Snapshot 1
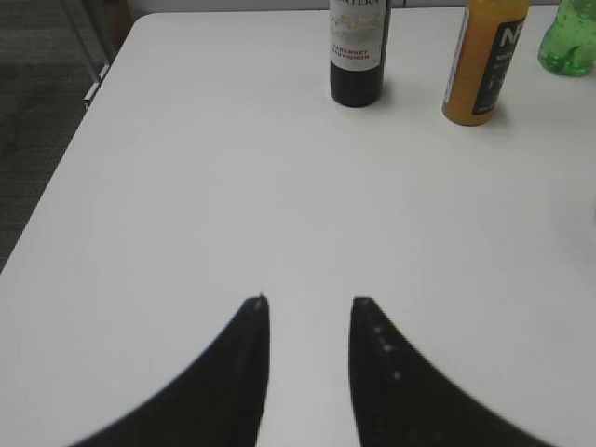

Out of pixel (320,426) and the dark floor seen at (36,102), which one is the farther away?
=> The dark floor seen at (36,102)
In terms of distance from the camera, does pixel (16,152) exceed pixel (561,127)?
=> Yep
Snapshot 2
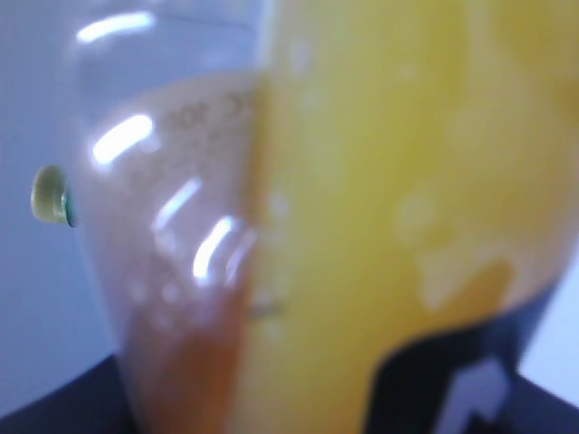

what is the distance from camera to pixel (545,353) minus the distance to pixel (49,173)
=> -3.4 centimeters
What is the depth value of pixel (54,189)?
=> 23.1 centimeters
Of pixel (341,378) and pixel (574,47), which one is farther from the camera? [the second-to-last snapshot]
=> Pixel (574,47)
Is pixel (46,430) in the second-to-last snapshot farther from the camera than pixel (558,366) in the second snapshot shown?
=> Yep
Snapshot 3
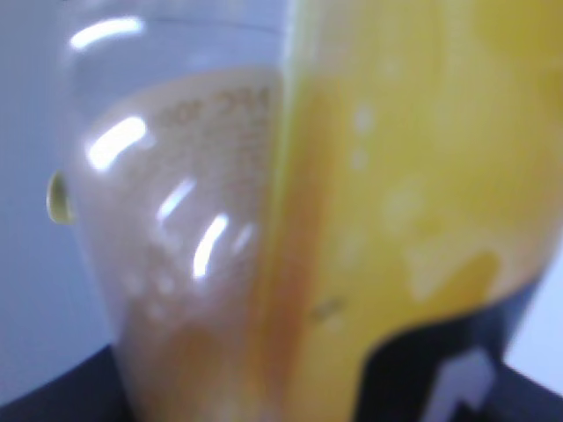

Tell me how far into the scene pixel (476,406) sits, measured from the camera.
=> 6.7 centimeters
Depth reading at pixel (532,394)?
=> 6.9 centimeters
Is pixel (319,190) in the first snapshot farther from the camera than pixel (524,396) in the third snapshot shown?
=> Yep
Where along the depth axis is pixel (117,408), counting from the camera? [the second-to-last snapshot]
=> 6.7 centimeters
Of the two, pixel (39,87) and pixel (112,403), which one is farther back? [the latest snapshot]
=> Pixel (39,87)
